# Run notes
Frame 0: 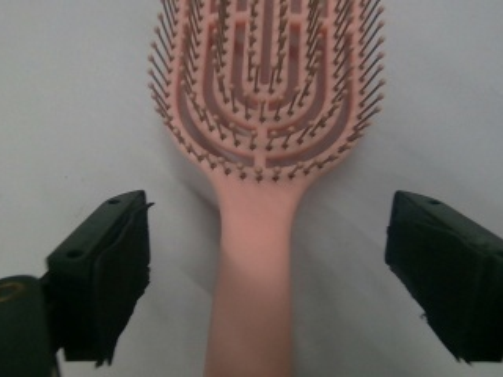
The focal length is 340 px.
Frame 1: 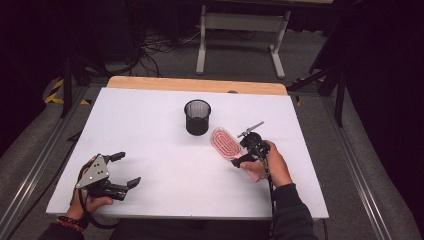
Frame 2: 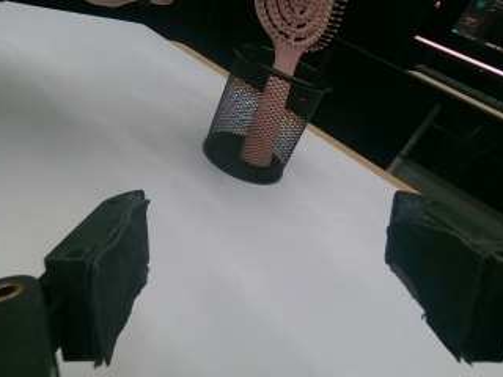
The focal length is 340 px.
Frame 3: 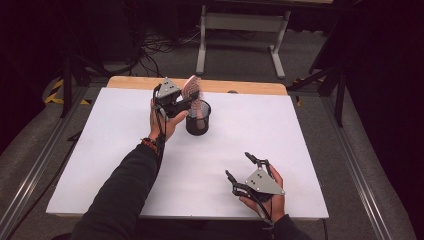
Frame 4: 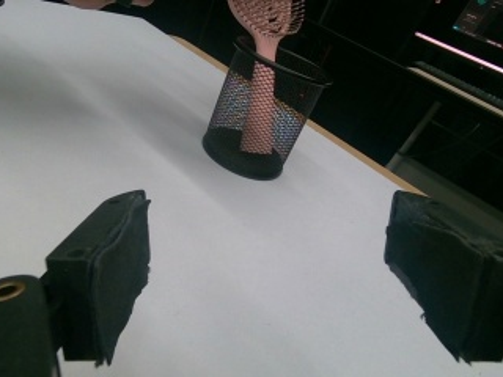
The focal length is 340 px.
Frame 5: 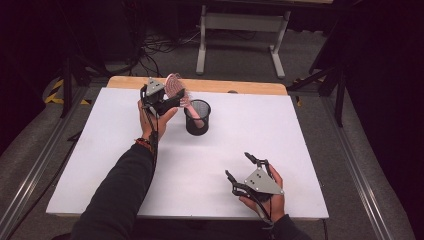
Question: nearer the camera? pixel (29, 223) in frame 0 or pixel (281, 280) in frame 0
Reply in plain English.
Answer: It's pixel (281, 280) in frame 0.

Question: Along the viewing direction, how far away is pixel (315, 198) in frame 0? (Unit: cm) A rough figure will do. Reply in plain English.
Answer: 12 centimetres or so.

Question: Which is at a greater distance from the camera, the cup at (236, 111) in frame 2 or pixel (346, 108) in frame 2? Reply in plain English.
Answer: That's pixel (346, 108) in frame 2.

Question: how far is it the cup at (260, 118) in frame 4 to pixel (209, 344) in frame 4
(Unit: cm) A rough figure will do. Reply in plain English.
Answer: Just about 18 centimetres.

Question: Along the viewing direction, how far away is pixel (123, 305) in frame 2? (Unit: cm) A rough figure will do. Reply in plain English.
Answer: Pixel (123, 305) in frame 2 sits about 7 centimetres away.

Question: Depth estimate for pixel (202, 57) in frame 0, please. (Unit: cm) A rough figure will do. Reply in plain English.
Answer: I'd say 11 centimetres.

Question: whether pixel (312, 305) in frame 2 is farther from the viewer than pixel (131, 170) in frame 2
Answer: Nope

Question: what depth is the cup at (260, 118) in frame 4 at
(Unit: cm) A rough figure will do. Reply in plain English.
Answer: Its depth is about 28 centimetres.

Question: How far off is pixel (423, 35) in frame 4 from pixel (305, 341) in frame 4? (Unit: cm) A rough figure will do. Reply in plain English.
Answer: About 159 centimetres.

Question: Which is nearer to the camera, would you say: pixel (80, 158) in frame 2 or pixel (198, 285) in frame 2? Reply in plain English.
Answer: Pixel (198, 285) in frame 2 is nearer.

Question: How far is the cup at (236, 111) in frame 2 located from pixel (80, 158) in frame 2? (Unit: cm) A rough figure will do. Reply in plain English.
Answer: About 13 centimetres.

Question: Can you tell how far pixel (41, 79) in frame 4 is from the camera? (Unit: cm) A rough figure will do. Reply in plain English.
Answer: Maybe 30 centimetres.

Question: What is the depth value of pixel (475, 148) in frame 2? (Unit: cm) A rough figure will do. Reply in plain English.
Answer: It's roughly 154 centimetres from the lens.

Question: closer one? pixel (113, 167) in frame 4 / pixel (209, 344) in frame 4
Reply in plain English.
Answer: Pixel (209, 344) in frame 4 is nearer.

